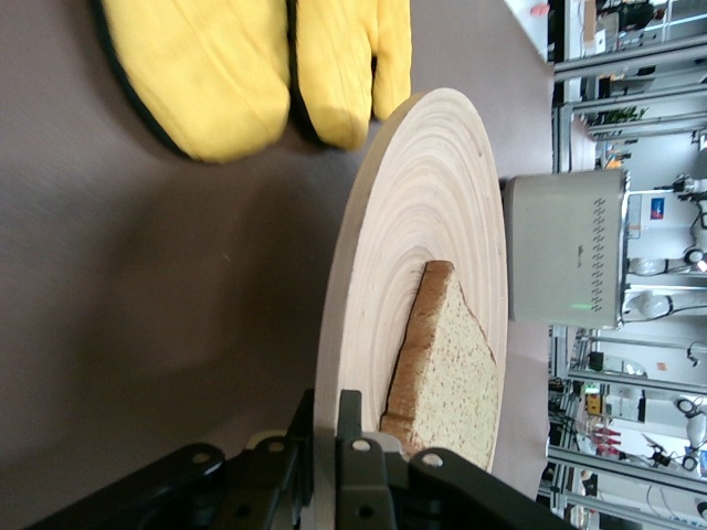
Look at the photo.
Camera-to-bread range?
28.1 cm.
Judging from the image, how far is pixel (109, 262) from pixel (286, 327)?
10.6 cm.
